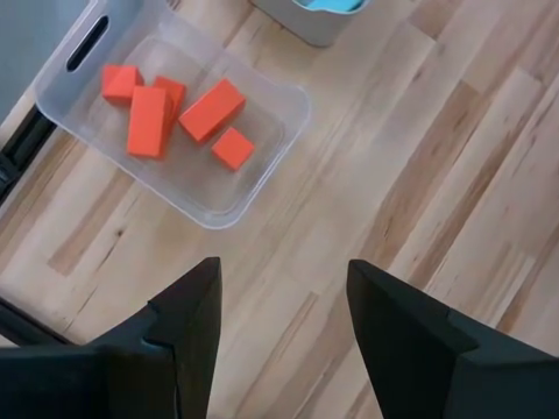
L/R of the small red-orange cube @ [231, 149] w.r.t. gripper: left
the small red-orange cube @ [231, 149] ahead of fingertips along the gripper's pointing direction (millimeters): 257
